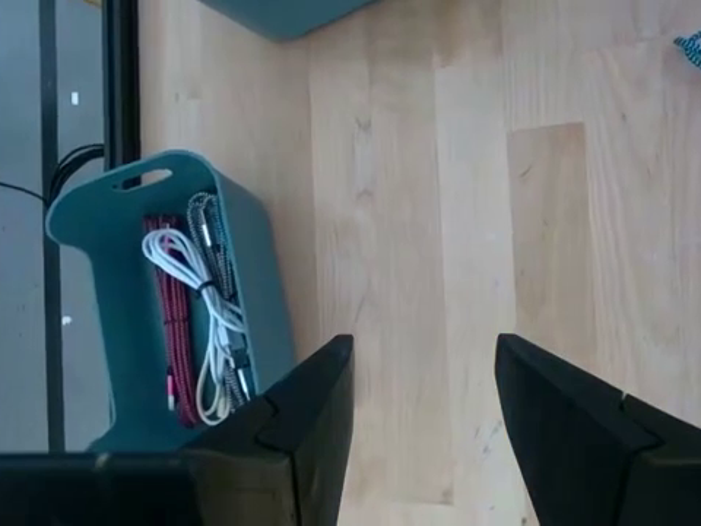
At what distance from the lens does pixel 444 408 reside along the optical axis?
0.32 m

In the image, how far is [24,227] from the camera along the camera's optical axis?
164.2 centimetres

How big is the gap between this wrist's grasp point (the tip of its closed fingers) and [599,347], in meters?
0.23

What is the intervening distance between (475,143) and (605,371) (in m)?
0.17

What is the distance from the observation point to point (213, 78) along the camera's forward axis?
38.8cm

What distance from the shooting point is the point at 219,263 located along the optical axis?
0.35m

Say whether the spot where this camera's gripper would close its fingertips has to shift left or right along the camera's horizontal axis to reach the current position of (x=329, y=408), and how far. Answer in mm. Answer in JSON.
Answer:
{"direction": "left", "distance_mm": 20}

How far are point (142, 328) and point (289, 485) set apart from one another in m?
0.36

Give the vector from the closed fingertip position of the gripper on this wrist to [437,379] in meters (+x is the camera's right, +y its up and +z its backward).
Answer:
(0.043, -0.060, -0.212)

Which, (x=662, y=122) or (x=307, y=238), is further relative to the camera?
(x=307, y=238)

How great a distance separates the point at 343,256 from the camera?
34.7cm

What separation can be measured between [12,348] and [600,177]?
1.91m

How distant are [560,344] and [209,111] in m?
0.32

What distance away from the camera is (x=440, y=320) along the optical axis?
322mm

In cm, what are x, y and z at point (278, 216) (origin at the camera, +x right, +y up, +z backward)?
(-5.5, 3.5, -36.7)

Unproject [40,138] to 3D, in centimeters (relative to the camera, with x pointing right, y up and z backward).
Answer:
(-102.6, 41.3, -162.2)

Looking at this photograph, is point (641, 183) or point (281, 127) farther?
point (281, 127)

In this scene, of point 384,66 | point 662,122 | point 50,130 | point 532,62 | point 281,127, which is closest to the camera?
point 662,122

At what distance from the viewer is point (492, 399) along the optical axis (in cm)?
30.7

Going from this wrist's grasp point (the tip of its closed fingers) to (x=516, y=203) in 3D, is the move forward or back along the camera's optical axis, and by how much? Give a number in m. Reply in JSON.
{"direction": "forward", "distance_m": 0.197}

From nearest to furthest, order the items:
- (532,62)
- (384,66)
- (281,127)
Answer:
(532,62), (384,66), (281,127)

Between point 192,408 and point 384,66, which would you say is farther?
point 192,408

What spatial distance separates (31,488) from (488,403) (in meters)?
0.30

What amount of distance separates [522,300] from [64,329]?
1643mm

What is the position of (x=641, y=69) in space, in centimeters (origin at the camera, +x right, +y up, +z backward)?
(18.1, 12.0, -28.1)

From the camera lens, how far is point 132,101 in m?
0.41

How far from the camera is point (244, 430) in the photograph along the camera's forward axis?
0.06m
